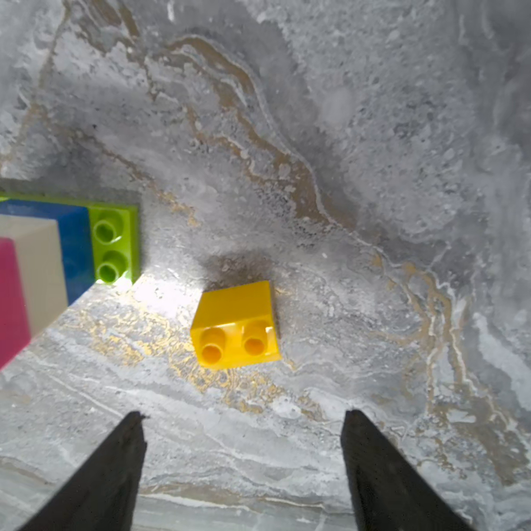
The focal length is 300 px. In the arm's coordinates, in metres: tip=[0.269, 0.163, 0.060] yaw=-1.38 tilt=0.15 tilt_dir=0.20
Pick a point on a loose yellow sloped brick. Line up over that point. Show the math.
Loose yellow sloped brick: pixel (236, 324)
Going straight down, the gripper lands at: (250, 335)
Gap right in the image ≈ -0.006 m
Gap up in the image ≈ 0.023 m
Image right, in the arm's axes = (cos(yaw), sin(yaw)) = (cos(-1.38), sin(-1.38)) = (0.190, -0.982)
Image up, in the arm's axes = (-sin(yaw), cos(yaw)) = (0.982, 0.190)
Move = gap right * image right + gap up * image up = -0.006 * (0.190, -0.982) + 0.023 * (0.982, 0.190) = (0.021, 0.010) m
Goal = tip + move = (0.269, 0.163) + (0.021, 0.010) = (0.290, 0.173) m
Length of the move = sqrt(0.021^2 + 0.010^2) = 0.023 m
Lined up before the move (within 0.02 m)? 0.023 >= 0.02, so no
